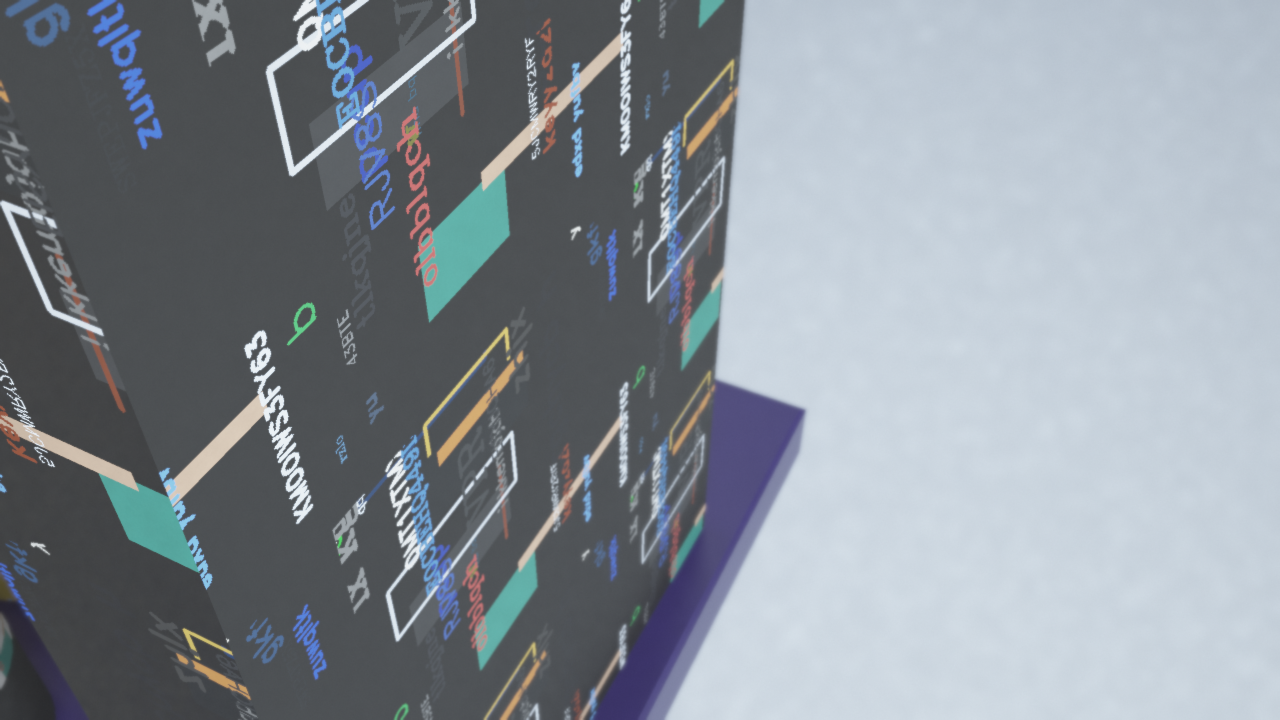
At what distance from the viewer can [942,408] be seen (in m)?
1.68

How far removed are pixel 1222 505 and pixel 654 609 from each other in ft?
4.50

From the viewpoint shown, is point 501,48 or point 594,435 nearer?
point 501,48

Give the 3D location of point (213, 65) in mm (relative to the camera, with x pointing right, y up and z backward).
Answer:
(-49, 33, -140)

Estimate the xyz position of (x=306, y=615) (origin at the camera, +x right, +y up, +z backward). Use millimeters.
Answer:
(-54, -42, -201)

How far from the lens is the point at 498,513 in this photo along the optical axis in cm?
26.2

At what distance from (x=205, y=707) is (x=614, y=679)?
0.21 m

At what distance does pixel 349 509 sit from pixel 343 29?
0.264ft

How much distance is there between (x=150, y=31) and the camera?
0.13 m

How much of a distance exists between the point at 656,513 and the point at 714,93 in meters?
0.14

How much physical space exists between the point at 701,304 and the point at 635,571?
8.8 centimetres

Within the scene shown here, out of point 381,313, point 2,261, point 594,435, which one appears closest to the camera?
point 2,261

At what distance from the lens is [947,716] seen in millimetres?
1351

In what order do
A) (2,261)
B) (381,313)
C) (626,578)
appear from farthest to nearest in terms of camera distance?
1. (626,578)
2. (381,313)
3. (2,261)

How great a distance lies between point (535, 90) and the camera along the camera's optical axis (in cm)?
21.4

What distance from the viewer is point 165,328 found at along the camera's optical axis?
0.482 feet

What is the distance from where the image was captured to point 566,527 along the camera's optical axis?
1.002 ft

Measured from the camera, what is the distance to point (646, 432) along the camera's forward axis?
341mm

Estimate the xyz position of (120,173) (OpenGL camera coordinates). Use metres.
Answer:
(-0.056, 0.020, -0.132)

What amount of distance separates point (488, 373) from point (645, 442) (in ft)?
0.38

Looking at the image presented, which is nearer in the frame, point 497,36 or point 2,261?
point 2,261

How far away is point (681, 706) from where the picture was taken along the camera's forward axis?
135.6 centimetres
